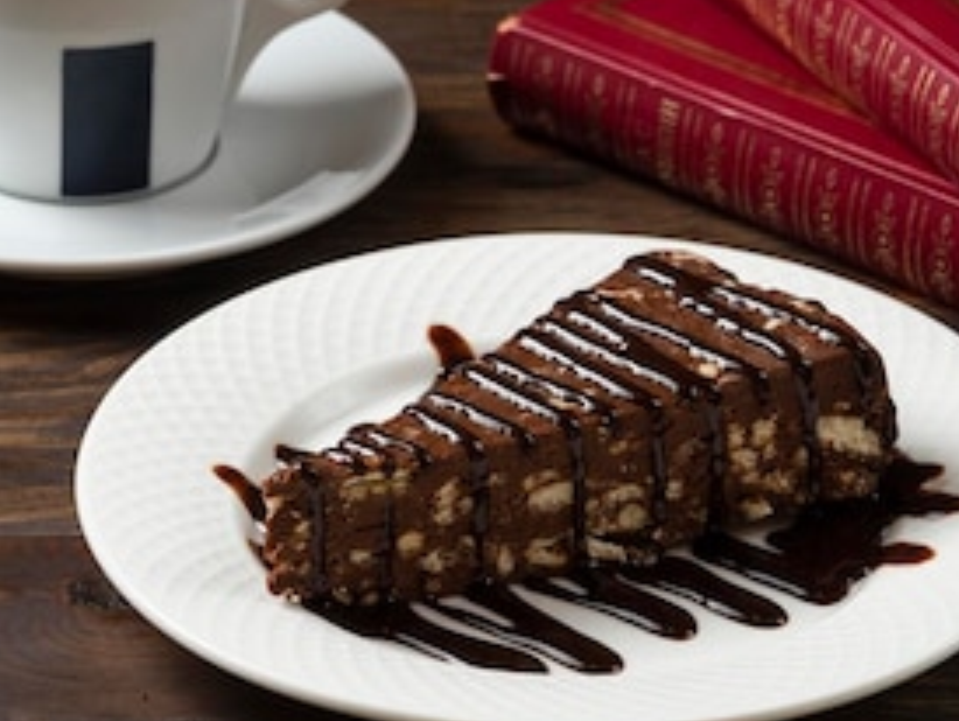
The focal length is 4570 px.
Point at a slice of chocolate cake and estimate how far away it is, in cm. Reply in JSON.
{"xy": [589, 442], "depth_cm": 86.0}
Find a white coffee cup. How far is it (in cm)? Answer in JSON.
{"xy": [103, 19], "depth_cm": 96.4}
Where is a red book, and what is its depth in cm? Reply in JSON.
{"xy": [890, 201], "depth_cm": 97.3}
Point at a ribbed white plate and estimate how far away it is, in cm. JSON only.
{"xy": [390, 362], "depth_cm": 91.7}
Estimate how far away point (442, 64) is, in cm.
107.4
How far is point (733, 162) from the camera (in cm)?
99.7
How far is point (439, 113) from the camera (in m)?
1.050
